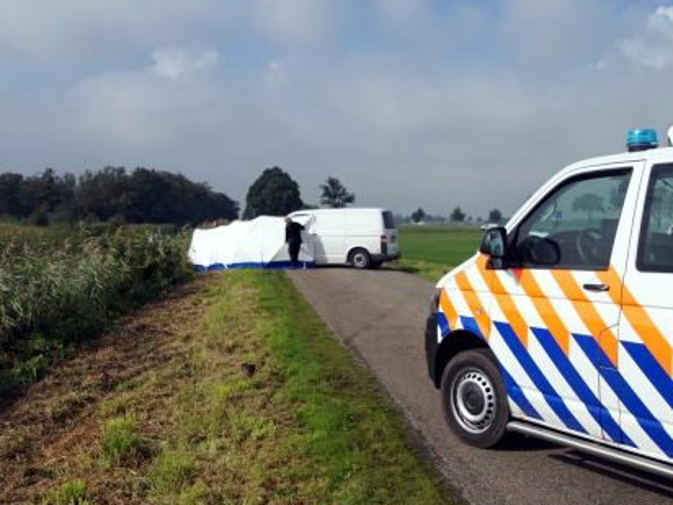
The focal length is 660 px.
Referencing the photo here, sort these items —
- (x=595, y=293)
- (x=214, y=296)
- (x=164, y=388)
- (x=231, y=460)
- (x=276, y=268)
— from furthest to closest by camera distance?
1. (x=276, y=268)
2. (x=214, y=296)
3. (x=164, y=388)
4. (x=231, y=460)
5. (x=595, y=293)

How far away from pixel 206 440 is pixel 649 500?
3.21 metres

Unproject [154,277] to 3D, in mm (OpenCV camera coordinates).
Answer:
(-4429, 591, 16374)

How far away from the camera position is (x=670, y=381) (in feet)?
11.9

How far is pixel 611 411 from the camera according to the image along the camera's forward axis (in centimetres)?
402

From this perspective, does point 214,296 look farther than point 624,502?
Yes

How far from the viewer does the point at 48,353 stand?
28.3 ft

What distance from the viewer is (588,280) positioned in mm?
4153

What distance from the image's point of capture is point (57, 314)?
9943 millimetres

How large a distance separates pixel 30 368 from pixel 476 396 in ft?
17.6

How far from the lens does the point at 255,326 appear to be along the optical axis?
10.3 meters

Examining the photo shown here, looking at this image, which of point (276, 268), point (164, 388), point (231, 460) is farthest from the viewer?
point (276, 268)

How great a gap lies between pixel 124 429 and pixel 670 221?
4.40m

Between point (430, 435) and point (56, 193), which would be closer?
point (430, 435)

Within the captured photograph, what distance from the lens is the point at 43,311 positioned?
963 centimetres

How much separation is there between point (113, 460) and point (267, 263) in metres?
18.3

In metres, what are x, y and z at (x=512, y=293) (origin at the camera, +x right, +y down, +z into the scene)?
(1.26, 0.29, 4.74)

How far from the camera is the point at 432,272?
23241 mm

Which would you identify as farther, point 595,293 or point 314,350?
point 314,350

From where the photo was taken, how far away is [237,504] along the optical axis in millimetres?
4164

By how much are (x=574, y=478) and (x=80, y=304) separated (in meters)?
8.44

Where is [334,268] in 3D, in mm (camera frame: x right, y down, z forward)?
(-78, 581, 23873)

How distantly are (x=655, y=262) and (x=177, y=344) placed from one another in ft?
23.0
